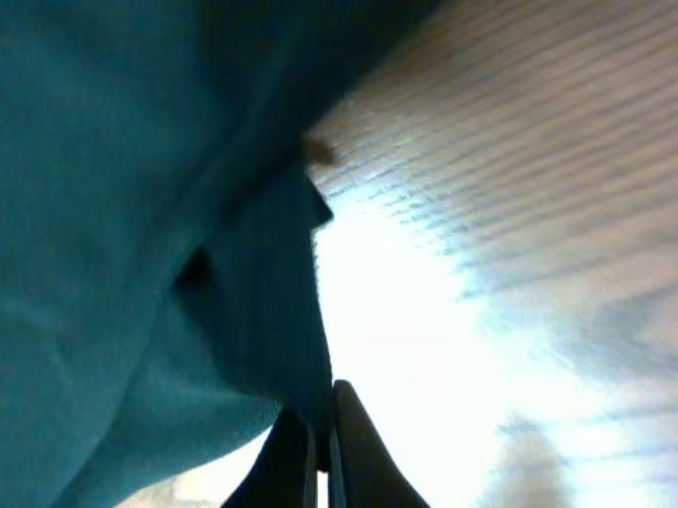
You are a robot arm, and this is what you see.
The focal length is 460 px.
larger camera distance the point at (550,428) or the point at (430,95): the point at (550,428)
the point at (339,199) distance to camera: 0.175 m
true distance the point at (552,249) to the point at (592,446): 0.094 m
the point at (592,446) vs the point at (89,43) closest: the point at (89,43)
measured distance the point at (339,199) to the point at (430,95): 0.049 m
